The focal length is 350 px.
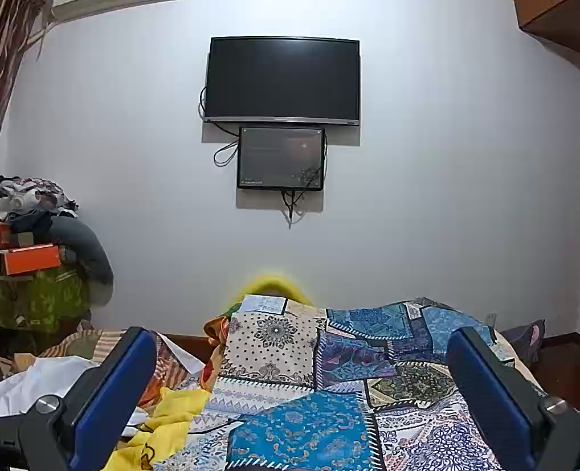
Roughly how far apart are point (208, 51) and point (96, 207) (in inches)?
39.38

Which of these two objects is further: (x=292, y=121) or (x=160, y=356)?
(x=292, y=121)

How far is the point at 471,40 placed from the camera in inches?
61.99

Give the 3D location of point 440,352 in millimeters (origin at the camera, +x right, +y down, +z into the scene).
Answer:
(409, 322, 856)

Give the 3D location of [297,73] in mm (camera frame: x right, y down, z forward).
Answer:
(29, -764, 1533)

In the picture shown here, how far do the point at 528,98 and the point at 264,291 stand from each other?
189.3cm

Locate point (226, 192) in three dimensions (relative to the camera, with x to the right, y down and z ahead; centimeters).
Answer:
(-30.9, -20.7, 168.0)

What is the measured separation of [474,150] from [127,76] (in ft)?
6.256

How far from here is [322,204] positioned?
168.9 centimetres

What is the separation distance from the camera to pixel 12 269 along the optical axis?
1.157 meters

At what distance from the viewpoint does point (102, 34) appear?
5.132ft

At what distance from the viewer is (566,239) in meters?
1.719

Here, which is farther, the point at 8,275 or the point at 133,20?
the point at 133,20

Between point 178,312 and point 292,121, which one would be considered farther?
point 178,312

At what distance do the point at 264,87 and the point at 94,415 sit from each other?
1643 mm

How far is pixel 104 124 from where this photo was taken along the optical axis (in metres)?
1.628

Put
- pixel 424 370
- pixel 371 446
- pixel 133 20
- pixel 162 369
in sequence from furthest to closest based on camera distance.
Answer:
pixel 133 20, pixel 162 369, pixel 424 370, pixel 371 446

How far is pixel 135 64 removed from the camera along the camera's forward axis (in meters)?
1.591

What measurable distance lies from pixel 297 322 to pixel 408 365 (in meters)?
0.313

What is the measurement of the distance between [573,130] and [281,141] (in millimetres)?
1876

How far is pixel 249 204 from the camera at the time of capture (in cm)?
168.8

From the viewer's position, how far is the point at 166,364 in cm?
106.2

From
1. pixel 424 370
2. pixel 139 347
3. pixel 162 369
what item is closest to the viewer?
pixel 139 347
